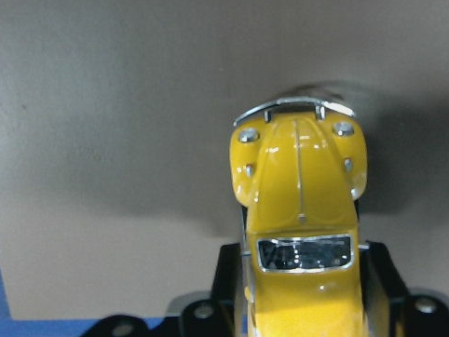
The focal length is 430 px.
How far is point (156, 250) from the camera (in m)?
0.187
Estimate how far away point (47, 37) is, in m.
0.166
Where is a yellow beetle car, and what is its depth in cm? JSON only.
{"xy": [298, 147], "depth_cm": 14.1}
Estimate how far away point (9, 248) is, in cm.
18.8
